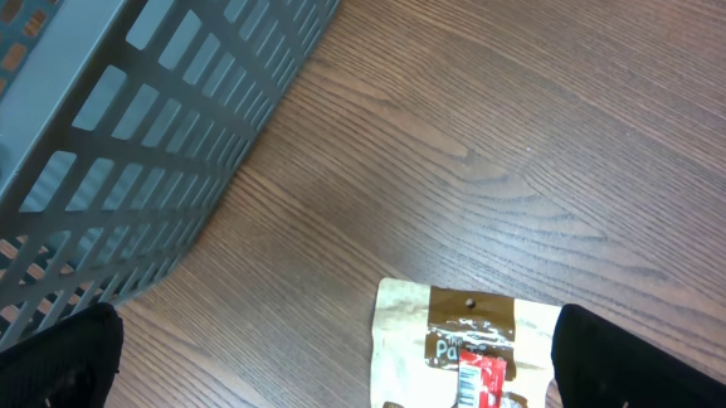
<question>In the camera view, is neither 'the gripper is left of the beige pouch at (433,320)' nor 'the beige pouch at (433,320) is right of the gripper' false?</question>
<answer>yes</answer>
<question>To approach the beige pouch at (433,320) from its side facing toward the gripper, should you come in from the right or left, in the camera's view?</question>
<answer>left</answer>
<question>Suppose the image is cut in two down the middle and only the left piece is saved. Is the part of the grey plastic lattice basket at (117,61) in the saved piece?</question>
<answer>yes</answer>
